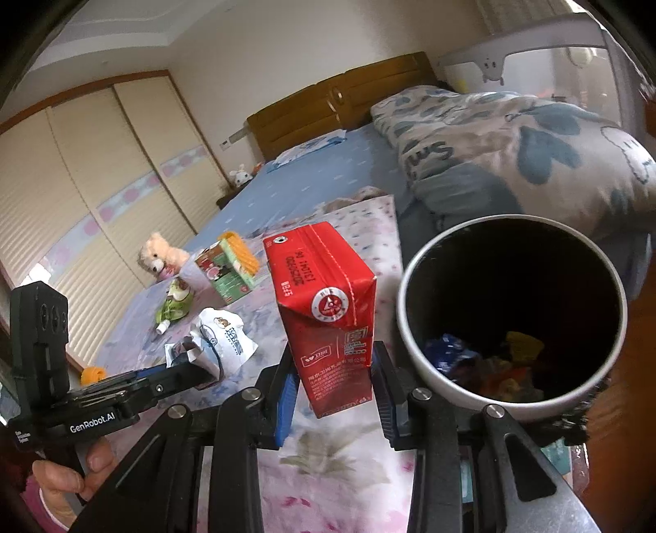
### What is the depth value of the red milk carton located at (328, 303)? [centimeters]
Depth: 7.3 cm.

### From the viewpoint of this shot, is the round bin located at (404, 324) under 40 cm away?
yes

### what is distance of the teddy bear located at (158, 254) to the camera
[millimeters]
Approximately 635 mm.

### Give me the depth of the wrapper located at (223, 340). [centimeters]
I'd estimate 16.7 cm.

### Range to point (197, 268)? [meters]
It's 0.425 m away.

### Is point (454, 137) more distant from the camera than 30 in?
no

